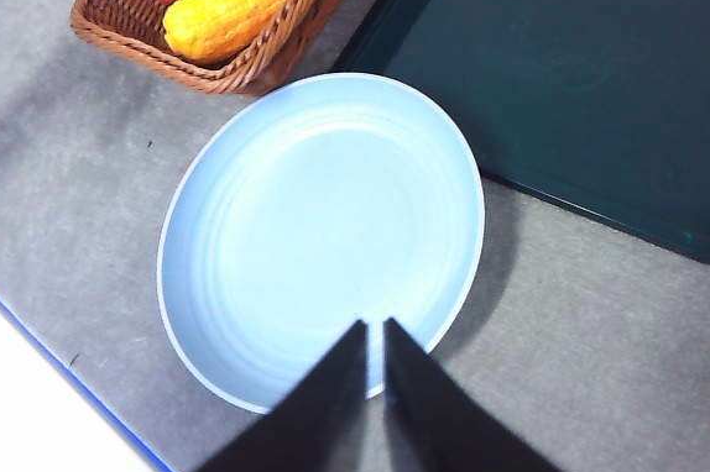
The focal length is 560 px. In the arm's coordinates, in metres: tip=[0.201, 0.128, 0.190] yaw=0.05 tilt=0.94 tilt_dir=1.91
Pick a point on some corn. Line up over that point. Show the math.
Corn: pixel (222, 16)
Spot straight below the gripper: (504, 431)
Error right in the image ≈ -0.140 m
Error up in the image ≈ 0.244 m
Image right, in the arm's axes = (cos(yaw), sin(yaw)) = (cos(0.05), sin(0.05)) = (0.999, 0.050)
Image up, in the arm's axes = (-sin(yaw), cos(yaw)) = (-0.050, 0.999)
Move = error right * image right + error up * image up = -0.140 * (0.999, 0.050) + 0.244 * (-0.050, 0.999) = (-0.152, 0.237) m
Target = tip + move = (0.201, 0.128) + (-0.152, 0.237) = (0.049, 0.365) m
Length of the move = sqrt((-0.152)^2 + 0.237^2) = 0.282 m
Lined up before moving (within 0.02 m)? 0.282 >= 0.02, so no
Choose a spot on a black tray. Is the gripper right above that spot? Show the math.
Black tray: pixel (595, 72)
Spot straight below the gripper: (504, 431)
Error right in the image ≈ 0.072 m
Error up in the image ≈ 0.182 m
Image right, in the arm's axes = (cos(yaw), sin(yaw)) = (cos(0.05), sin(0.05)) = (0.999, 0.050)
Image up, in the arm's axes = (-sin(yaw), cos(yaw)) = (-0.050, 0.999)
Move = error right * image right + error up * image up = 0.072 * (0.999, 0.050) + 0.182 * (-0.050, 0.999) = (0.063, 0.185) m
Target = tip + move = (0.201, 0.128) + (0.063, 0.185) = (0.264, 0.313) m
Length of the move = sqrt(0.063^2 + 0.185^2) = 0.195 m
Lined up (within 0.02 m)? 0.195 >= 0.02, so no
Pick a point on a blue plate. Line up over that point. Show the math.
Blue plate: pixel (329, 209)
Spot straight below the gripper: (504, 431)
Error right in the image ≈ -0.089 m
Error up in the image ≈ 0.127 m
Image right, in the arm's axes = (cos(yaw), sin(yaw)) = (cos(0.05), sin(0.05)) = (0.999, 0.050)
Image up, in the arm's axes = (-sin(yaw), cos(yaw)) = (-0.050, 0.999)
Move = error right * image right + error up * image up = -0.089 * (0.999, 0.050) + 0.127 * (-0.050, 0.999) = (-0.095, 0.122) m
Target = tip + move = (0.201, 0.128) + (-0.095, 0.122) = (0.106, 0.250) m
Length of the move = sqrt((-0.095)^2 + 0.122^2) = 0.155 m
Lined up before moving (within 0.02 m)? 0.155 >= 0.02, so no
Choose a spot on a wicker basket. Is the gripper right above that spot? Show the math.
Wicker basket: pixel (118, 11)
Spot straight below the gripper: (504, 431)
Error right in the image ≈ -0.245 m
Error up in the image ≈ 0.296 m
Image right, in the arm's axes = (cos(yaw), sin(yaw)) = (cos(0.05), sin(0.05)) = (0.999, 0.050)
Image up, in the arm's axes = (-sin(yaw), cos(yaw)) = (-0.050, 0.999)
Move = error right * image right + error up * image up = -0.245 * (0.999, 0.050) + 0.296 * (-0.050, 0.999) = (-0.260, 0.283) m
Target = tip + move = (0.201, 0.128) + (-0.260, 0.283) = (-0.059, 0.411) m
Length of the move = sqrt((-0.260)^2 + 0.283^2) = 0.384 m
Lined up (within 0.02 m)? 0.384 >= 0.02, so no
